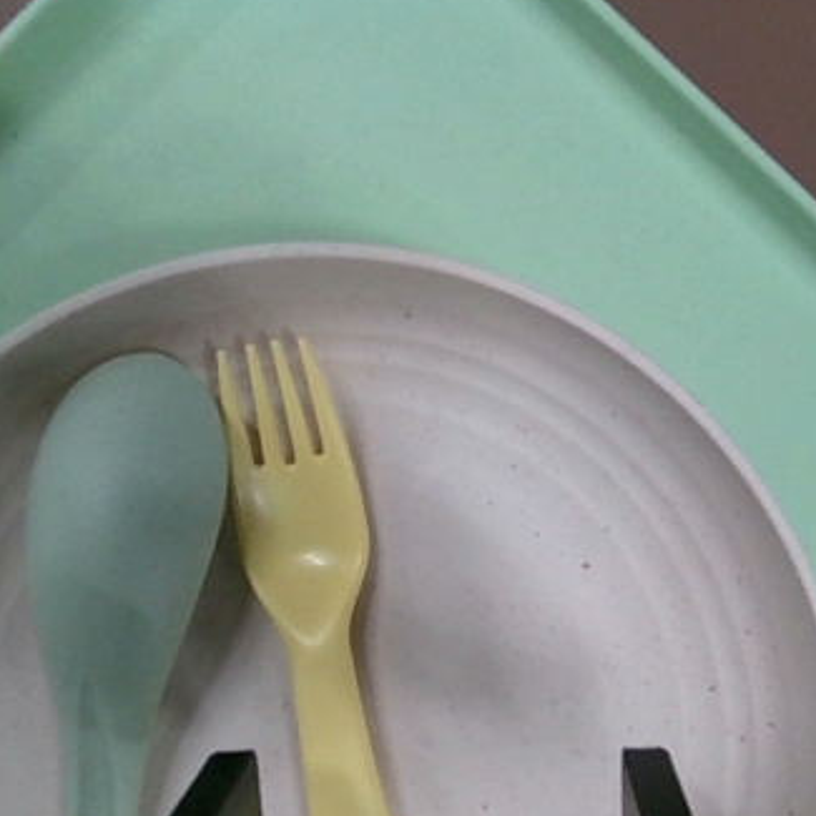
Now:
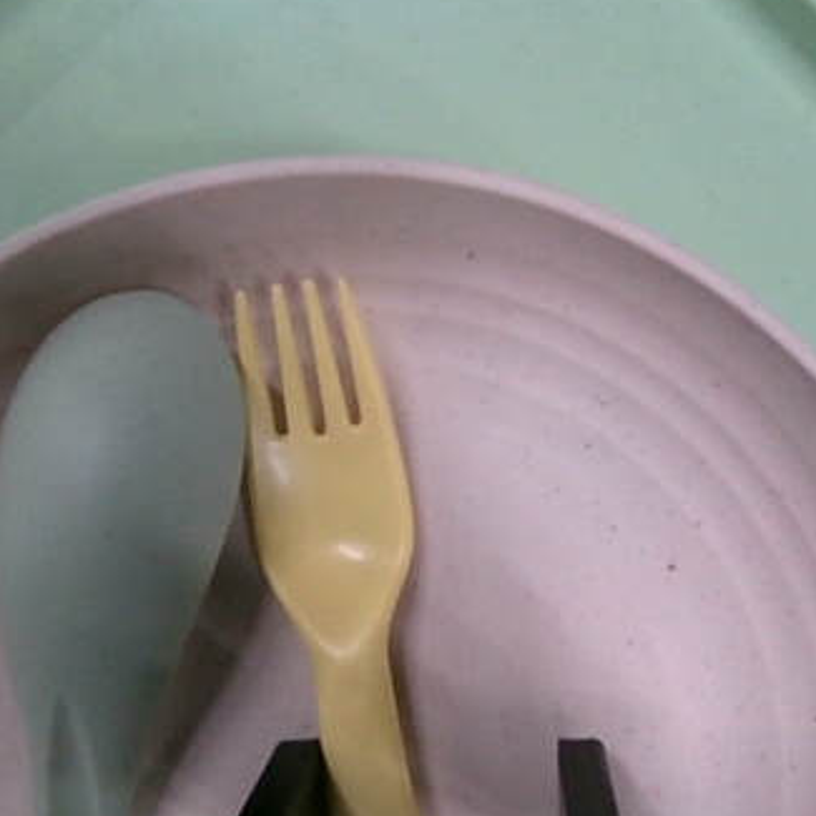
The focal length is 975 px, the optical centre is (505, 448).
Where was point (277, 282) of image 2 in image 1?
[251, 342]
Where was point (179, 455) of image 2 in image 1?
[174, 485]
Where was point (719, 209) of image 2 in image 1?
[620, 266]
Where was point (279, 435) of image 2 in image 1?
[257, 465]
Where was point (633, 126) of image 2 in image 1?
[546, 199]
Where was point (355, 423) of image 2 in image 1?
[318, 454]
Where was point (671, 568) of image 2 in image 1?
[585, 566]
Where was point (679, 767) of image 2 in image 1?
[597, 732]
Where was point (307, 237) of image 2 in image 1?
[274, 305]
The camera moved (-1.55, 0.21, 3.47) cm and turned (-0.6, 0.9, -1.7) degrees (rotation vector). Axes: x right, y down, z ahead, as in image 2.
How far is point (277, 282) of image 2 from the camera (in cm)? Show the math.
Match in image 1: (251, 342)
Lens distortion: small
Corrected for the turn = (251, 342) rotated by (0.6, -0.9, 1.7) degrees = (238, 323)
Parallax in y = 323 - 282 = 41 px
Pixels from centre = 323 - 448 = -125 px
Depth = (focal length * move down - pixels from centre * move ahead) / parallax = (975 * 0.21 - (-125) * 3.47) / 41 = (204.75 - (-433.75)) / 41 = 638.5 / 41 = 15.6 cm
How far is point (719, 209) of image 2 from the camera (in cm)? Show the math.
Match in image 1: (620, 266)
Lens distortion: small
Corrected for the turn = (620, 266) rotated by (0.6, -0.9, 1.7) degrees = (610, 259)
Parallax in x = 610 - 719 = -109 px
Pixels from centre = 610 - 505 = 105 px
Depth = (focal length * move right - pixels from centre * move ahead) / parallax = (975 * (-1.55) - 105 * 3.47) / (-109) = (-1511.25 - 364.35) / (-109) = -1875.6 / (-109) = 17.2 cm
